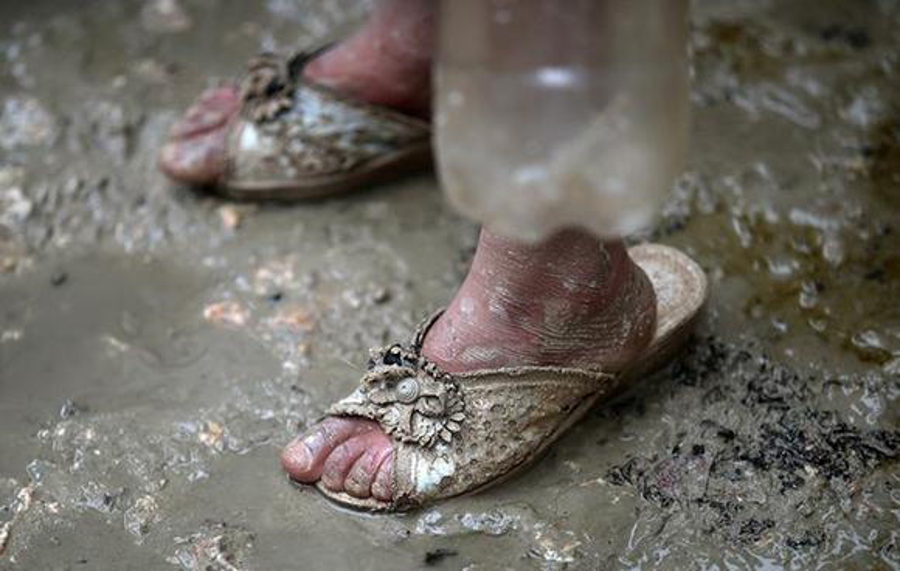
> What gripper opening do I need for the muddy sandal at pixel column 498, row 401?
roughly 90 millimetres
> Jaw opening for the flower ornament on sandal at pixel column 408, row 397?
Just about 57 millimetres.
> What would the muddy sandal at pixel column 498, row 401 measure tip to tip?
222 millimetres or so.
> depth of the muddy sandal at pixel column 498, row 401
I'd say 756 millimetres.
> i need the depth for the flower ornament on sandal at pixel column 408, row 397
753 millimetres, roughly.
